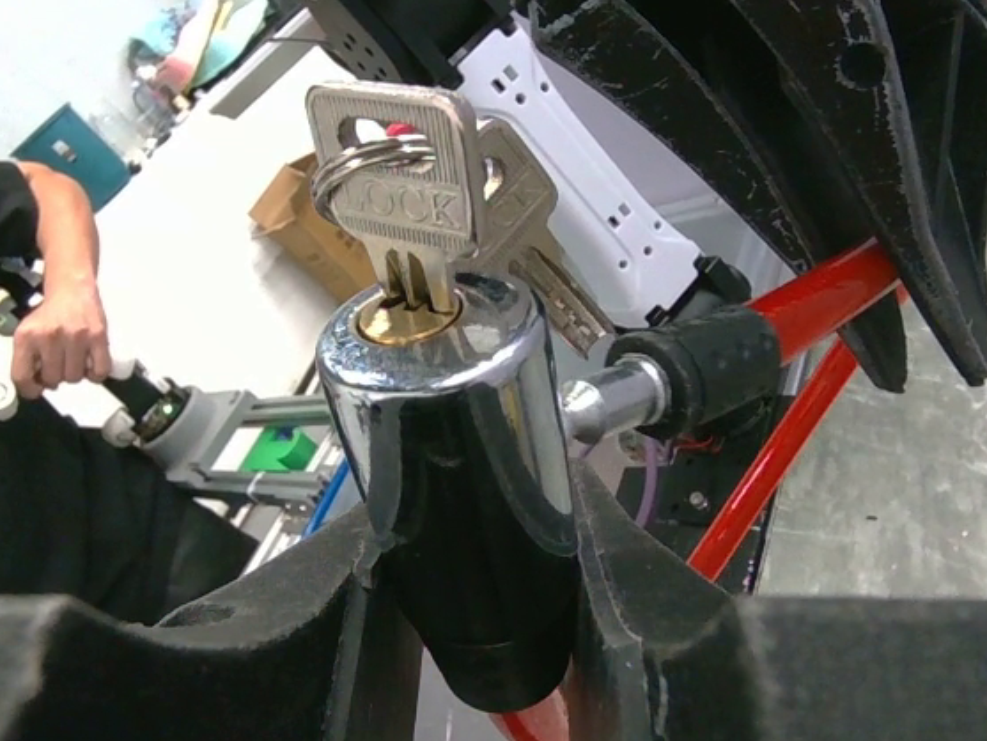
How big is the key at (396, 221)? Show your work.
Actual size ≈ 2.4 cm
Opposite edges: (396, 85), (396, 300)
Size in pixels = 300 - 85 = 215 px
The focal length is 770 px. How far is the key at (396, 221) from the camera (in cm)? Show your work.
Depth = focal length × actual size / size in pixels = 770 × 2.4 / 215 = 8.6 cm
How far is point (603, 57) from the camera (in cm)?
15.1
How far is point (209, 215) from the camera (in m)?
2.733
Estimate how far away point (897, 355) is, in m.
0.186
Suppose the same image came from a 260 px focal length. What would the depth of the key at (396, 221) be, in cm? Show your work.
Depth = focal length × actual size / size in pixels = 260 × 2.4 / 215 = 2.9 cm
